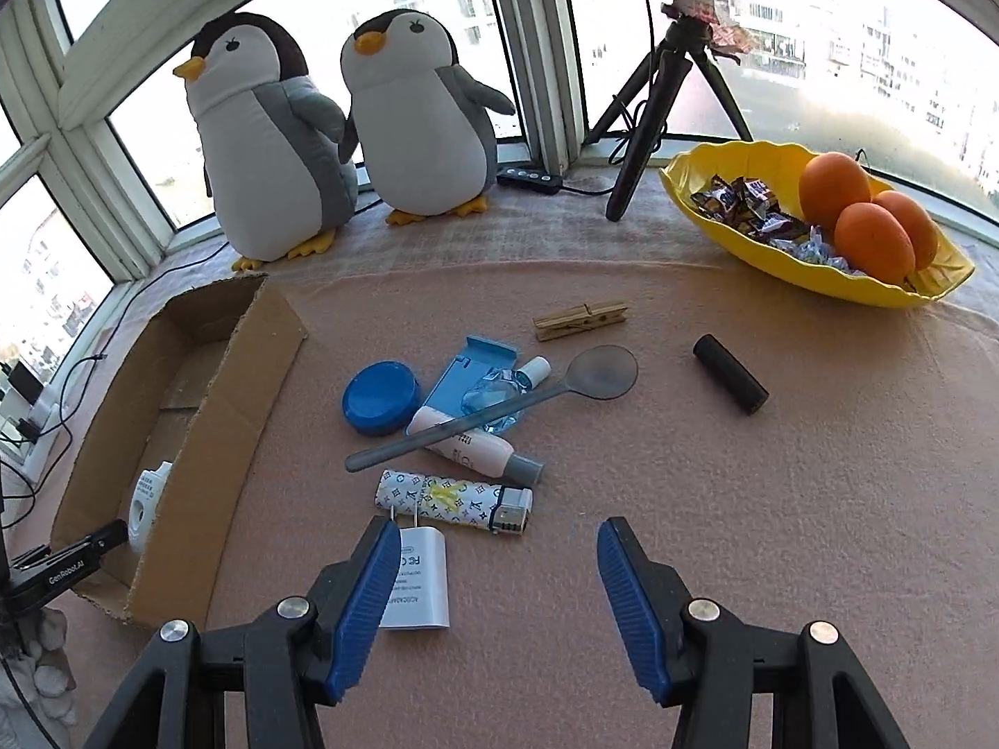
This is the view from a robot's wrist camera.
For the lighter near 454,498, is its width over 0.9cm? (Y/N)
Y
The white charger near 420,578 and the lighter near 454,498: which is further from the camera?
lighter
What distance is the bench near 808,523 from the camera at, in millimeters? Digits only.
170
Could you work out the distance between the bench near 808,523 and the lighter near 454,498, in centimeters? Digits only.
18.3
